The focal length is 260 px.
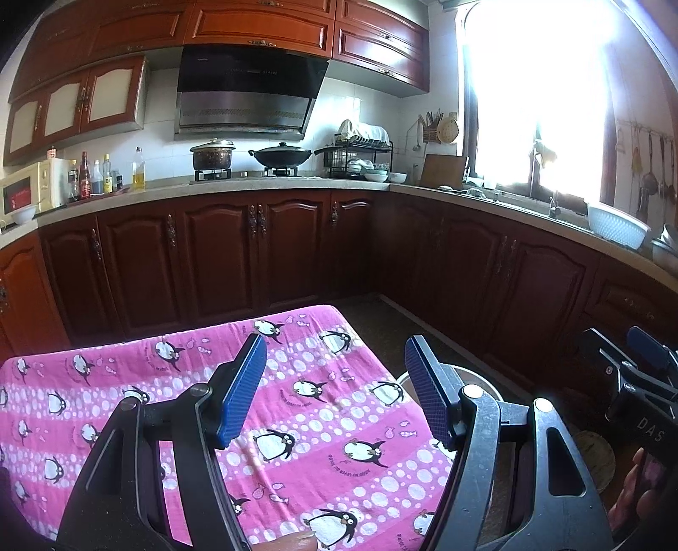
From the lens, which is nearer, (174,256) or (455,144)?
(174,256)

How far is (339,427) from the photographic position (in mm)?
323

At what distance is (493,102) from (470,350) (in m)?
1.69

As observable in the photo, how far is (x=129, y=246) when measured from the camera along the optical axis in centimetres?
91.1

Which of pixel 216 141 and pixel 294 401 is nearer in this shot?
pixel 294 401

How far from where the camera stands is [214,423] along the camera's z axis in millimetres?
66

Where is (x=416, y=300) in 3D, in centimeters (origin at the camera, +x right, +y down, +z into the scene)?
(47.8, 13.4, 149.9)

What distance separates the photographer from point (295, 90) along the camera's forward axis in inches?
52.20

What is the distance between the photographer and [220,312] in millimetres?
1276

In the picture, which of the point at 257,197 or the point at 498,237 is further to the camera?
the point at 257,197

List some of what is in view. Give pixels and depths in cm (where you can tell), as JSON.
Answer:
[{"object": "pink penguin cloth", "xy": [297, 407], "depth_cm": 35.5}, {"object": "round bin", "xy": [475, 382]}, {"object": "pot", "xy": [212, 155], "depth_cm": 112.7}, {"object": "wok", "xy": [282, 156], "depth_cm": 133.6}]

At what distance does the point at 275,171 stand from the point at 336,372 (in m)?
1.34

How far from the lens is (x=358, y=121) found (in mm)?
1831

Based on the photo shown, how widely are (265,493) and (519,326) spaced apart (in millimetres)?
1131

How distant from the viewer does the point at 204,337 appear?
0.41m

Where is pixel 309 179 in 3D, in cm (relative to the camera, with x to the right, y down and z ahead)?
(-13.1, -50.0, 126.5)

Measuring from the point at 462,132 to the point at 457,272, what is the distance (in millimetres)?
1138

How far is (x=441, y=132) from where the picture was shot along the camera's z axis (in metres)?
1.62
